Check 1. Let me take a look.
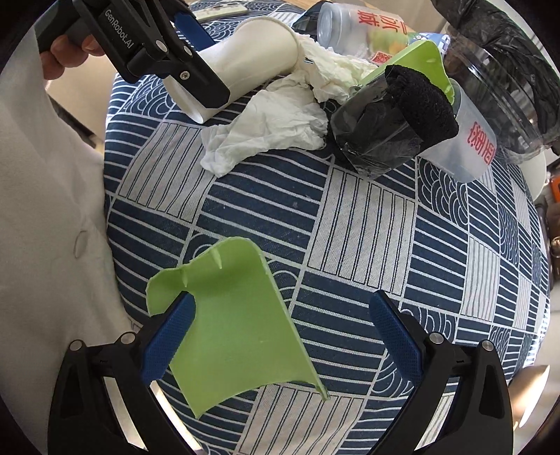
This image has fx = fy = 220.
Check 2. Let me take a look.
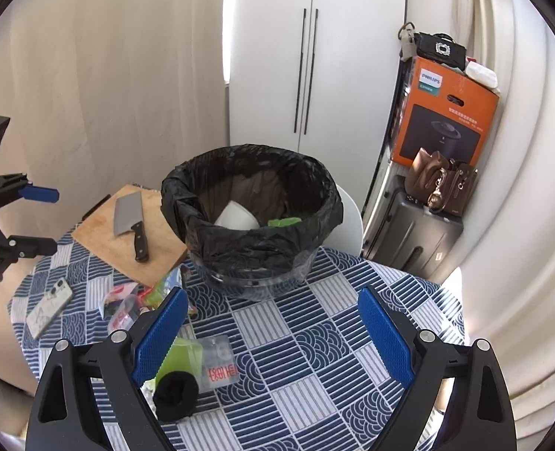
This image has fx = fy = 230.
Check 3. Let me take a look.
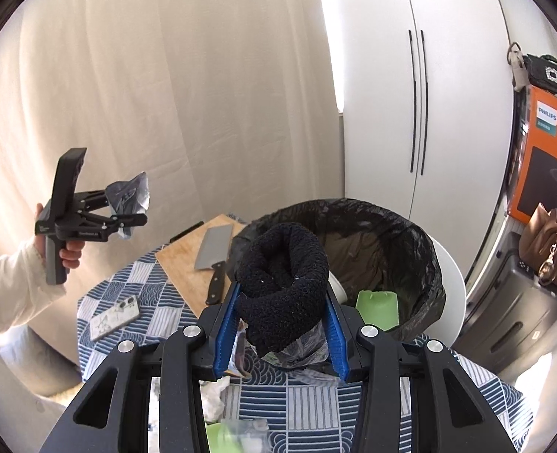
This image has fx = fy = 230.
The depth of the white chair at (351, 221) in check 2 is 51.3 cm.
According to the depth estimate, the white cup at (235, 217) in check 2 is 42.4 cm from the camera.
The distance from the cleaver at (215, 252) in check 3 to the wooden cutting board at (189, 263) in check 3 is 7.2 cm.
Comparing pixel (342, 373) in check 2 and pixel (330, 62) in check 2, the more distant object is pixel (330, 62) in check 2.
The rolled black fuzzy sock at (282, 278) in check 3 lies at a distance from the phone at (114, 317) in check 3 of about 51.6 cm.
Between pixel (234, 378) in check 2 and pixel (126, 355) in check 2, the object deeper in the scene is pixel (234, 378) in check 2.
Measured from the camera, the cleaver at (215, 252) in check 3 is 53.9 cm away.
